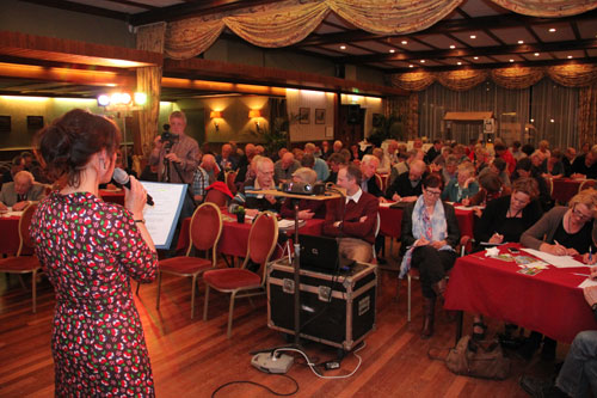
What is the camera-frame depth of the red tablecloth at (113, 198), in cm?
721.9
